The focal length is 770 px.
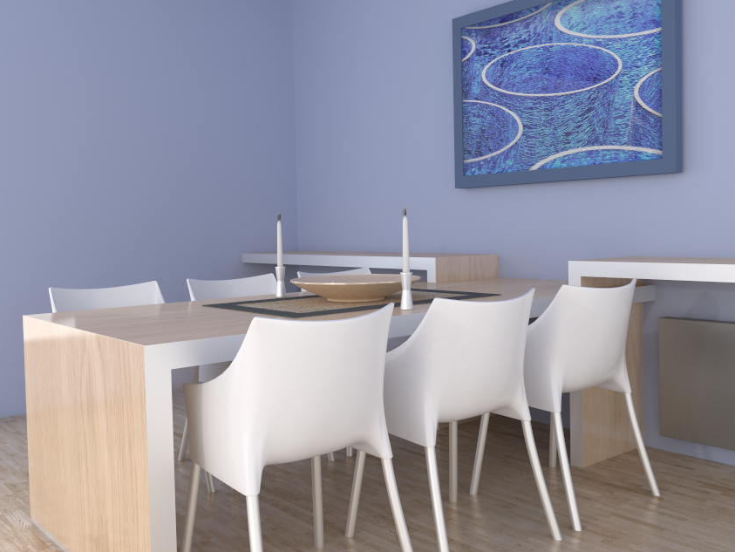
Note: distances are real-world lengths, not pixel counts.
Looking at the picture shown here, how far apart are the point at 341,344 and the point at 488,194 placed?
2360 millimetres

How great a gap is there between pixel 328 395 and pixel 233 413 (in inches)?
9.2

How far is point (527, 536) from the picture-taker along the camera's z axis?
2487 mm

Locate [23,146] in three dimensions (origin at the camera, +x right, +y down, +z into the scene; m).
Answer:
(-1.90, -0.72, 4.24)

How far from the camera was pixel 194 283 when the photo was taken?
333cm

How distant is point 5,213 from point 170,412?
279 cm

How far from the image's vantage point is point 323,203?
519 cm

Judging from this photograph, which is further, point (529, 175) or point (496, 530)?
point (529, 175)

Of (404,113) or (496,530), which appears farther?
(404,113)

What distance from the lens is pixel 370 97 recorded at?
4752 mm

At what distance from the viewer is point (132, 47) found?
462cm

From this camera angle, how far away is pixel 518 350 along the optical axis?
239 cm

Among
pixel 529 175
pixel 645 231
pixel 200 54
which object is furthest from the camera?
pixel 200 54

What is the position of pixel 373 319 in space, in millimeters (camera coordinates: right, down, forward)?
(15, 111, 1970)

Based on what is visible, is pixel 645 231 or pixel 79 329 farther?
pixel 645 231

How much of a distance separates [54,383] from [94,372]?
1.18 ft

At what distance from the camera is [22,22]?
13.8 feet

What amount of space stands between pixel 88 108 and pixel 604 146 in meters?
2.89

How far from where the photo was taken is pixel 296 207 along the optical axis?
5416 mm

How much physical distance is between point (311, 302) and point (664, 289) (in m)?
1.56

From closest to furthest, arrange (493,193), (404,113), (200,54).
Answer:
(493,193) → (404,113) → (200,54)

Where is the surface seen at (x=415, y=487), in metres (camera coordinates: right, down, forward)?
(0.18, 0.81, 2.97)

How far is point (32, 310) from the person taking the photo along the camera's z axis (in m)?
4.30
